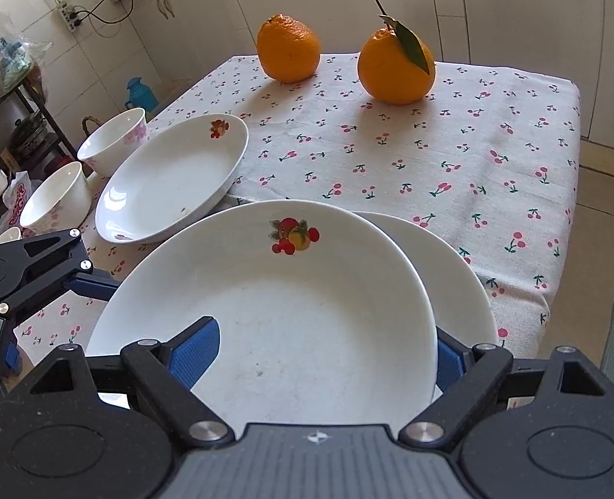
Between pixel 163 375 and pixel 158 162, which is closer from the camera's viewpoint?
pixel 163 375

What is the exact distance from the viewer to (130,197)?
14.73 inches

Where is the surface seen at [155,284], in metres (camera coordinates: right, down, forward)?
(-0.082, 0.019, 0.187)

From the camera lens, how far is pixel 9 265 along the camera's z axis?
17.1 cm

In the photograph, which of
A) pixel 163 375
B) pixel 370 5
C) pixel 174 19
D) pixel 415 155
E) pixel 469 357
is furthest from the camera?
pixel 174 19

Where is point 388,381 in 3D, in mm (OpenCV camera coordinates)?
(30, 48, 125)

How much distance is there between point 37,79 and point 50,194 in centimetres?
114.7

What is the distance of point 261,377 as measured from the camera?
15.4 cm

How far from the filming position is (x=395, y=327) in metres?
0.135

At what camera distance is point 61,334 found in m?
0.289

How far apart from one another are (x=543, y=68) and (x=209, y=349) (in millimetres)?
1042

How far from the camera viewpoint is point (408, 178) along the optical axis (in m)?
0.283

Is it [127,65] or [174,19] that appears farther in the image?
[127,65]

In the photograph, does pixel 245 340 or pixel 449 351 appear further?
pixel 245 340

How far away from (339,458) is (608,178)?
46.97 inches

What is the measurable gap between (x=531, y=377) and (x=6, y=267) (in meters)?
0.261

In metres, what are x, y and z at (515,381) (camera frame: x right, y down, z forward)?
(0.054, 0.035, 0.080)

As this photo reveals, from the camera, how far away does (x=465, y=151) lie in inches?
11.16

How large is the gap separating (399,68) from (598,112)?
0.843 metres

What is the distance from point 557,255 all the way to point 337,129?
0.238m

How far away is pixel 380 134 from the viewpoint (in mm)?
330

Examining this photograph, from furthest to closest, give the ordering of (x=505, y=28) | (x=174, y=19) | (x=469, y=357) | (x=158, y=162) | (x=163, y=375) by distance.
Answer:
1. (x=174, y=19)
2. (x=505, y=28)
3. (x=158, y=162)
4. (x=469, y=357)
5. (x=163, y=375)

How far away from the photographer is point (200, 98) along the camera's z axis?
51.5cm
